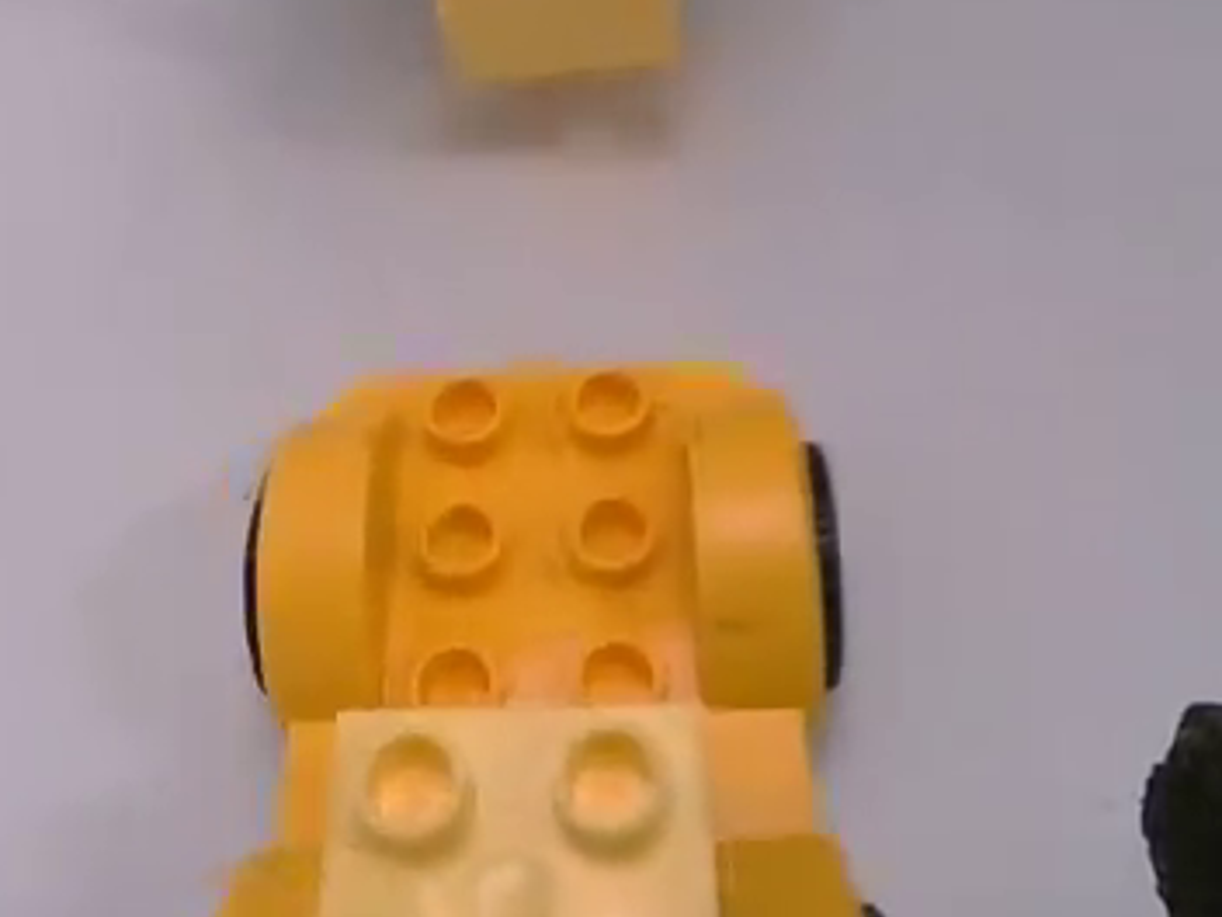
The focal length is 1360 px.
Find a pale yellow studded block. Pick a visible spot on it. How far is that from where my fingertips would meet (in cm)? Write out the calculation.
Where the fingertips would meet: at (487, 782), depth ≈ 9.5 cm
Pale yellow studded block: at (515, 884), depth ≈ 10.6 cm
Forward = object depth − fingertip depth = 10.6 − 9.5 = 1.1 cm
Right of the fingertips ≈ 0.2 cm
Down from the fingertips ≈ 1.2 cm
Distance = √(forward² + right² + down²) = √(1.1² + 0.2² + 1.2²) = 1.6 cm
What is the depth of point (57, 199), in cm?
21.6
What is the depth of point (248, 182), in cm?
21.2
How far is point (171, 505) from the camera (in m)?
0.178
